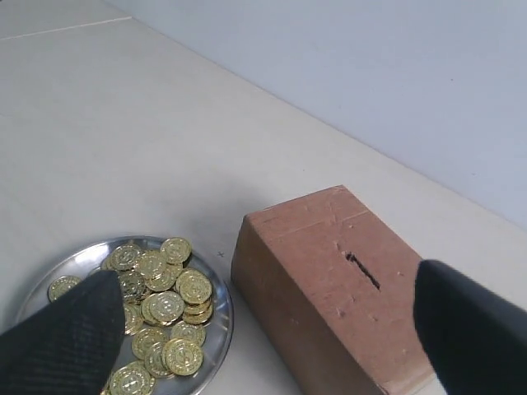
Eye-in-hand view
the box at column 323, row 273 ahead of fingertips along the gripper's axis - 8 in
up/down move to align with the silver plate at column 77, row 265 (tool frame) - down by 6 in
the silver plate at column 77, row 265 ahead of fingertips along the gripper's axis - 11 in
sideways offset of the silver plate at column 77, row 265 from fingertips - left by 8 in
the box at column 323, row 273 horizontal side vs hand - right
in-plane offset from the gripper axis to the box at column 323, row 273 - right by 2 in, down by 5 in
